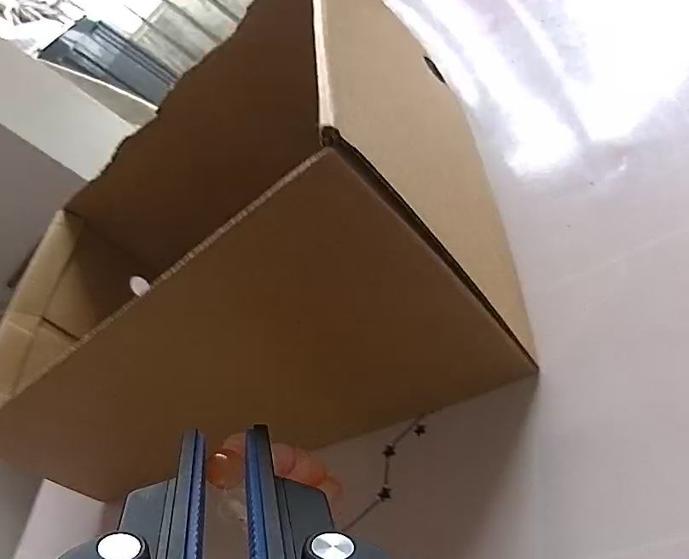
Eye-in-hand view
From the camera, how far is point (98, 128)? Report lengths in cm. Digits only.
125.4
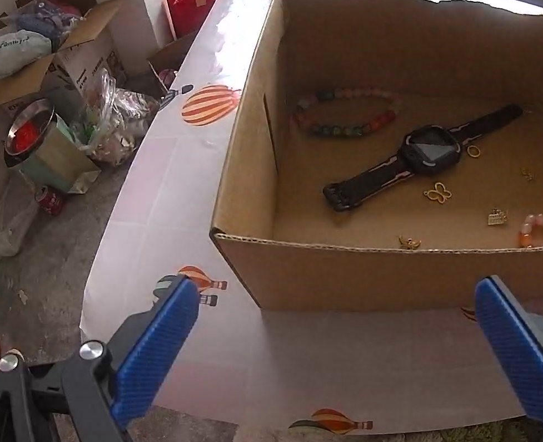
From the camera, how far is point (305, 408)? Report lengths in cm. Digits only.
21.0
